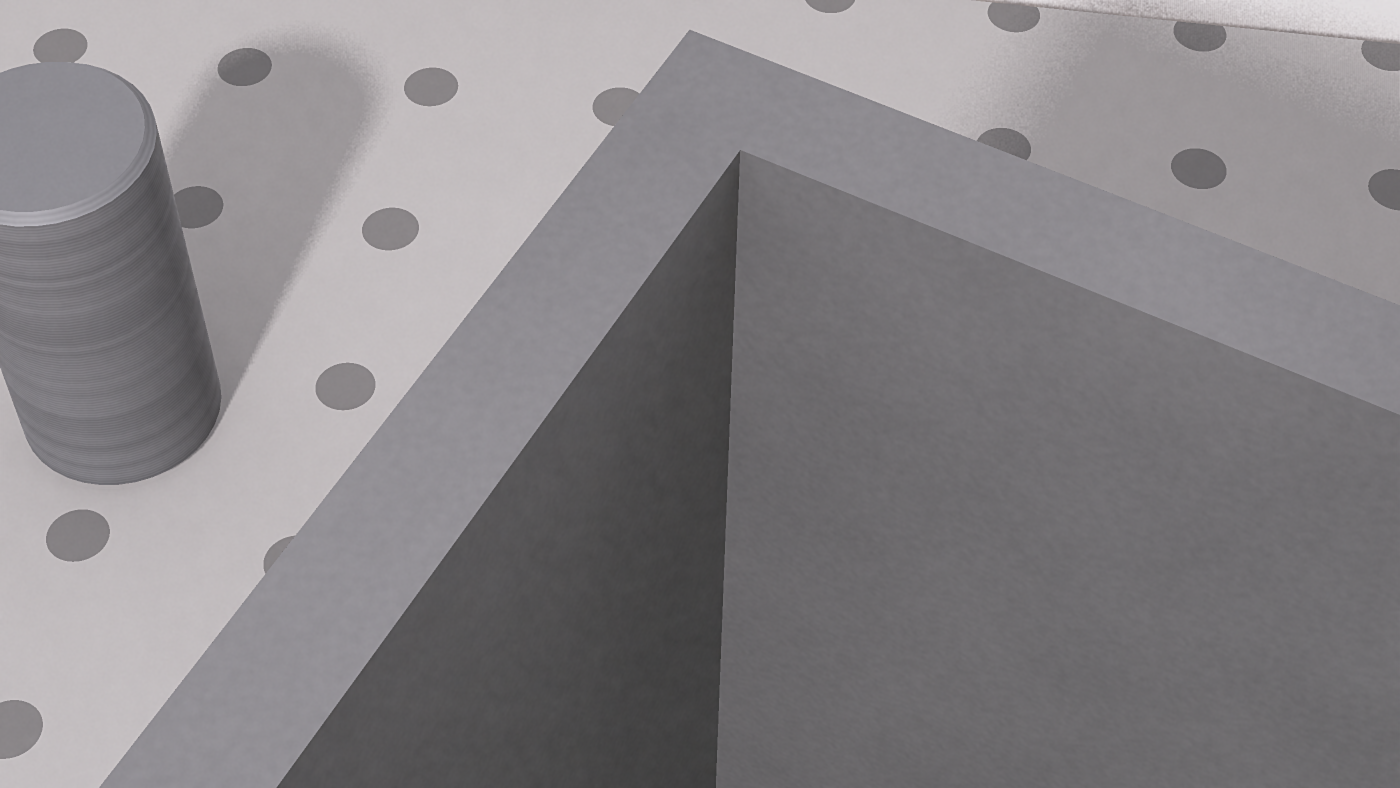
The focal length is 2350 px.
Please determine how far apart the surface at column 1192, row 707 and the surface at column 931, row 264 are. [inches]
1.9
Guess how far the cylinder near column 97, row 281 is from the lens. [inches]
12.6
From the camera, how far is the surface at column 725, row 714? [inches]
9.1
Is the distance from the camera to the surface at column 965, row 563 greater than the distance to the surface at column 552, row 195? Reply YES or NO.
NO
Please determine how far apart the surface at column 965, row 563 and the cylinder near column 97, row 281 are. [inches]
6.6
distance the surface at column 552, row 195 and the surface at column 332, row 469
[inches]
2.6
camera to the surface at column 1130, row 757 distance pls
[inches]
7.8
